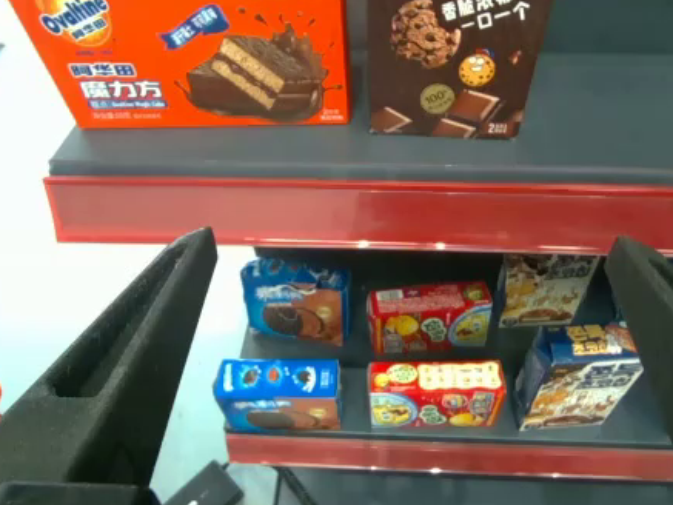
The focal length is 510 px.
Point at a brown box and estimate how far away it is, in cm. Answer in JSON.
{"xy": [456, 65], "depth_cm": 18.0}
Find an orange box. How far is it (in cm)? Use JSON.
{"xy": [187, 57], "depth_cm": 18.8}
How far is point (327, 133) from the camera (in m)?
0.207
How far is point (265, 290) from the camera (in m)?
0.450
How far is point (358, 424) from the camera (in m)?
0.433
